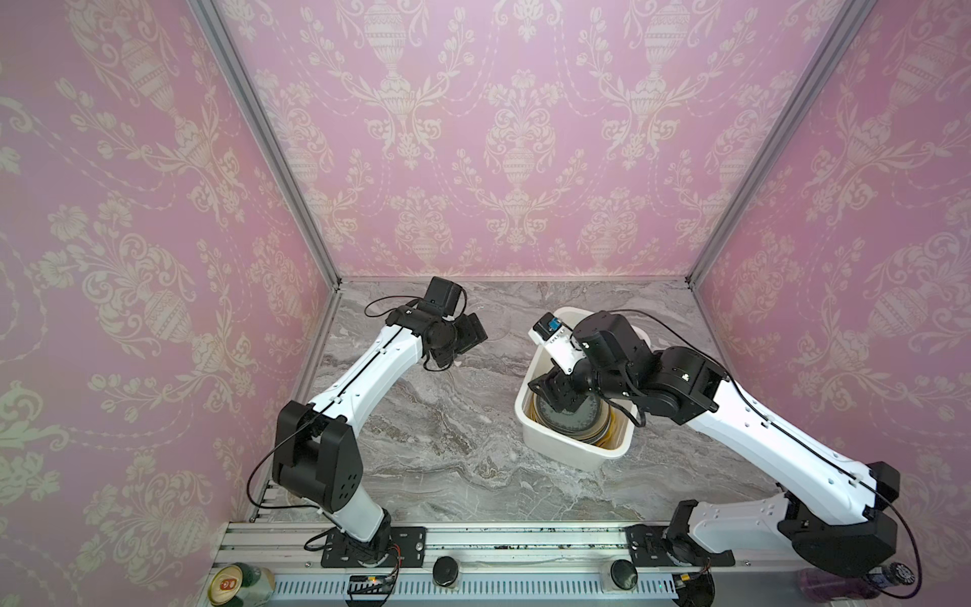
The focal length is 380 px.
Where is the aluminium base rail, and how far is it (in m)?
(590, 556), 0.750 m
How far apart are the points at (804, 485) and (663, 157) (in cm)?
80.2
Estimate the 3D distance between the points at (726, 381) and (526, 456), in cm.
53.9
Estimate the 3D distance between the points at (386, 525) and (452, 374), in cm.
41.1
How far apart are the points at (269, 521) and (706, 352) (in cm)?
115.3
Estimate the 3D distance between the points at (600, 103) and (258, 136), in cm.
79.0
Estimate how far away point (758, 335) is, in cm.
98.5
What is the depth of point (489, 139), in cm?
91.5
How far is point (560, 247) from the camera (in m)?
1.174
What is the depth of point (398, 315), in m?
0.608
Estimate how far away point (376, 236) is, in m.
1.148
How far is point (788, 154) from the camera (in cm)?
89.7
